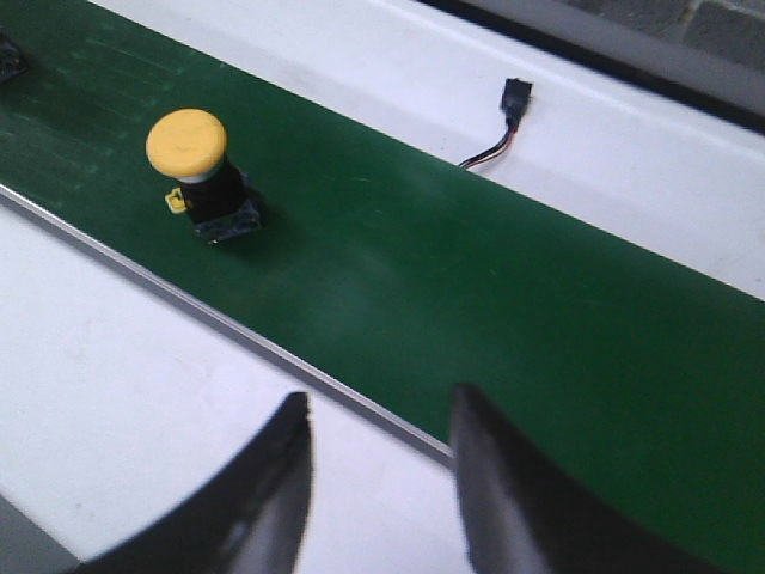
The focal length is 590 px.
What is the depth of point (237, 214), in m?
0.326
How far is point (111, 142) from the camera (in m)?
0.370
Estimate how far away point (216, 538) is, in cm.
6.6
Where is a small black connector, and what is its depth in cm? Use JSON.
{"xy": [516, 95], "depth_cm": 43.8}
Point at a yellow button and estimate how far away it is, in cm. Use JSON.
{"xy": [187, 140], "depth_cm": 27.7}
